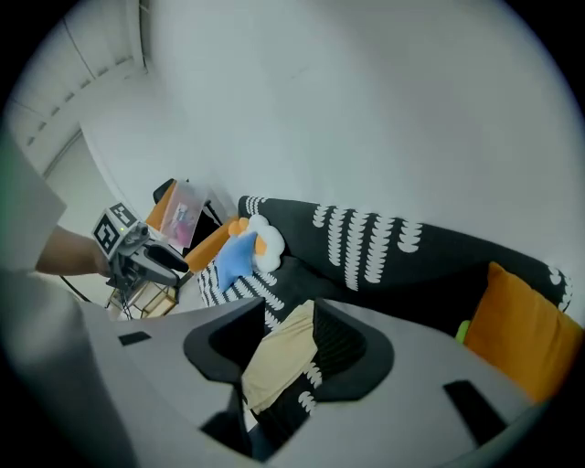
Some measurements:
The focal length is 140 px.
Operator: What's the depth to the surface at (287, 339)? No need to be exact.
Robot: 405 millimeters.
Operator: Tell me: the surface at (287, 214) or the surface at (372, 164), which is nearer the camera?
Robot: The surface at (372, 164).
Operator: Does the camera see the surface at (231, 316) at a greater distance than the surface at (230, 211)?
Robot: Nope.
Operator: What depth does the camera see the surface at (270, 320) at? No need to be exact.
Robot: 505 millimeters.
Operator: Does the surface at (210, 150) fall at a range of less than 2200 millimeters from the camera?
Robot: Yep.
